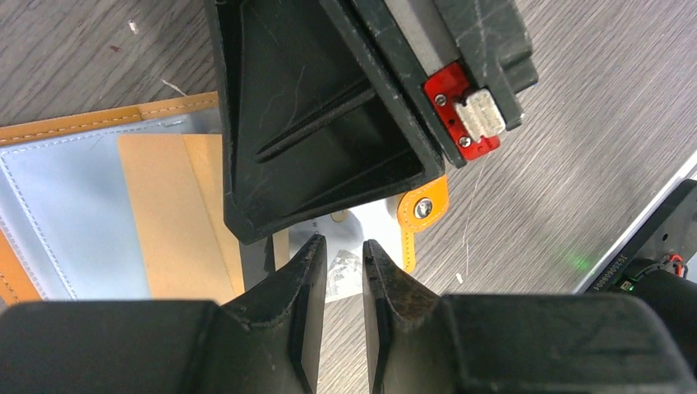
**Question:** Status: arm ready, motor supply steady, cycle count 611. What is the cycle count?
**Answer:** 611 cycles

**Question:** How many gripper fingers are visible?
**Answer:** Two fingers

**Question:** How far do you reckon the spot near (66, 221) is from the surface at (207, 49)? Report lengths in millimetres. Number only.
**Answer:** 75

**Question:** In this image, which is closer: the surface at (289, 191) or the surface at (528, 61)?
**Answer:** surface at (528, 61)

**Question:** Give me the range from the camera to the spot near (66, 221). Report lengths in millimetres. Number only.
**Answer:** 117

**Question:** Tell which is farther away: the surface at (496, 368) or the surface at (80, 22).
**Answer:** surface at (80, 22)

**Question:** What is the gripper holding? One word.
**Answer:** Nothing

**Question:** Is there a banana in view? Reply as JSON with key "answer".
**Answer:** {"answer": "no"}

